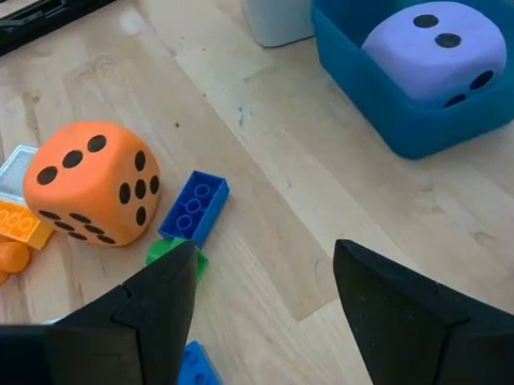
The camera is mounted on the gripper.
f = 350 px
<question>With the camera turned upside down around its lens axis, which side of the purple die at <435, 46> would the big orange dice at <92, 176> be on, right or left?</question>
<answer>right</answer>
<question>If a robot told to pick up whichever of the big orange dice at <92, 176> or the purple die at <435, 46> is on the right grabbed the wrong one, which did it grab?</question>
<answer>the big orange dice</answer>
